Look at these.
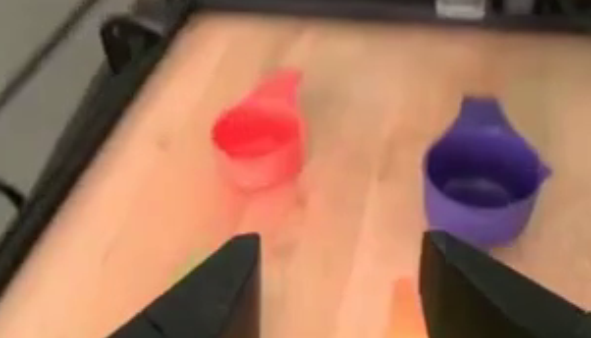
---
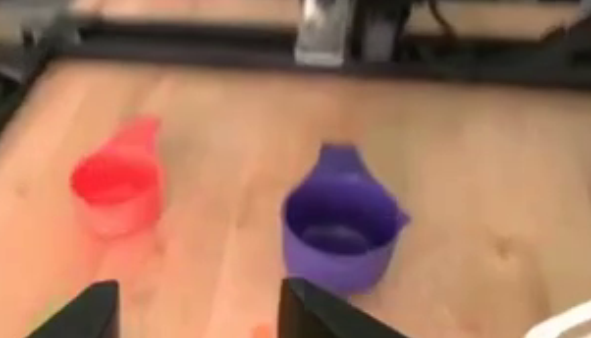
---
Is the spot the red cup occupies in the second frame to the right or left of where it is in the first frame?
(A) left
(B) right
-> (A)
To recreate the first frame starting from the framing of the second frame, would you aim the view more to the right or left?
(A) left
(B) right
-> (A)
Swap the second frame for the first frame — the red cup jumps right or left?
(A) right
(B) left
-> (A)
